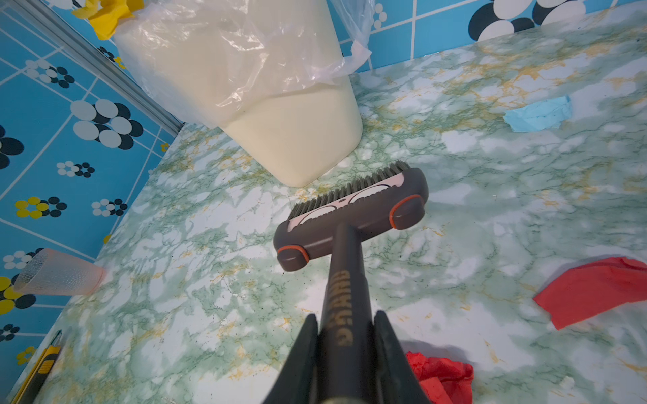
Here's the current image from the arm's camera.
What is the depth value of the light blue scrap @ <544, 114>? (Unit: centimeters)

28.9 cm, roughly.

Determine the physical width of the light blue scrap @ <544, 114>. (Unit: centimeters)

Around 3.7 cm across.

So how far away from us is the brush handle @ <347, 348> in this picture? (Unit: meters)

Looks like 0.070 m.

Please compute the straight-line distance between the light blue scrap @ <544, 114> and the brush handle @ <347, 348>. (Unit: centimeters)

36.6 cm or so.

